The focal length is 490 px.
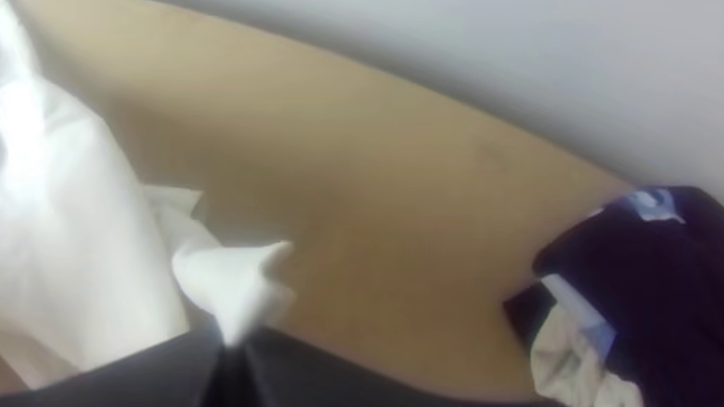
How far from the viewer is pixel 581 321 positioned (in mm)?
228

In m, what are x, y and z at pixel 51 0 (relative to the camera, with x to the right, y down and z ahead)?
(-0.316, -0.222, 0.407)

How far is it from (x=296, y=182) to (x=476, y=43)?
262 mm

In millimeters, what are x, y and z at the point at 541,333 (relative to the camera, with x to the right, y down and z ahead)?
(119, 80, 290)

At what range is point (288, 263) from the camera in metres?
0.312

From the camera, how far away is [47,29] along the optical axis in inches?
15.16

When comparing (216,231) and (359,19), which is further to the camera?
(359,19)

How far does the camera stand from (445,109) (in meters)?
0.403

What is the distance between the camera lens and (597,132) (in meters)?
0.503

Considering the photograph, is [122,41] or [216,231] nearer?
[216,231]

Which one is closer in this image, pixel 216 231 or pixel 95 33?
pixel 216 231

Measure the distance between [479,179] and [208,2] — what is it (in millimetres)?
400

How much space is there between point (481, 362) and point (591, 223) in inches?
4.49

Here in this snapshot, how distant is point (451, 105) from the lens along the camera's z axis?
1.332 feet

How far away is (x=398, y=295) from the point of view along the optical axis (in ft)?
1.034

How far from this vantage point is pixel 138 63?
0.377 m

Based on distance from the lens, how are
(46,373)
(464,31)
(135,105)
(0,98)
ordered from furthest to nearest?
(464,31) > (135,105) > (0,98) > (46,373)

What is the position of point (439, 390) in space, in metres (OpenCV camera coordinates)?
(0.053, 0.115, 0.288)

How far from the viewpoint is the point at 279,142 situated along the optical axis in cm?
35.8

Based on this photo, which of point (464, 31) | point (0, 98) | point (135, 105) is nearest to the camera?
point (0, 98)

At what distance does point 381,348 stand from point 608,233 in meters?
0.153

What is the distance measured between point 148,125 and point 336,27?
26.3cm

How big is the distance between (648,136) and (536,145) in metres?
0.189
